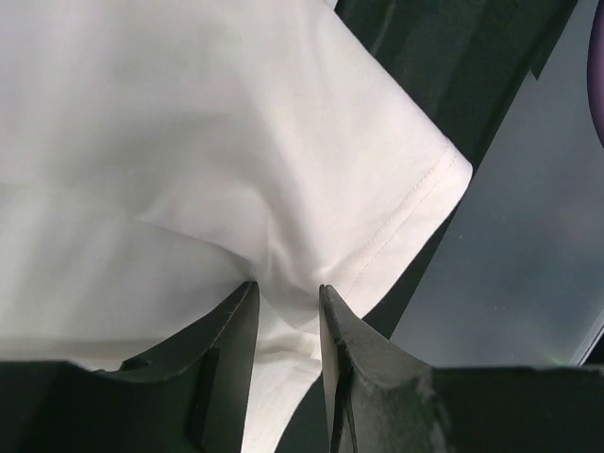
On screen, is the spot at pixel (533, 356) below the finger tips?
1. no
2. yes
2
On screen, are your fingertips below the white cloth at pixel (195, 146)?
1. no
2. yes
2
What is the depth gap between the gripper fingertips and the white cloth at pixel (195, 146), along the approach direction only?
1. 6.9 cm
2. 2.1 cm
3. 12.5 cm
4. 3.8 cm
2
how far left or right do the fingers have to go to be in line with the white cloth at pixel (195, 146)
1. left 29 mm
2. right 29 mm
1
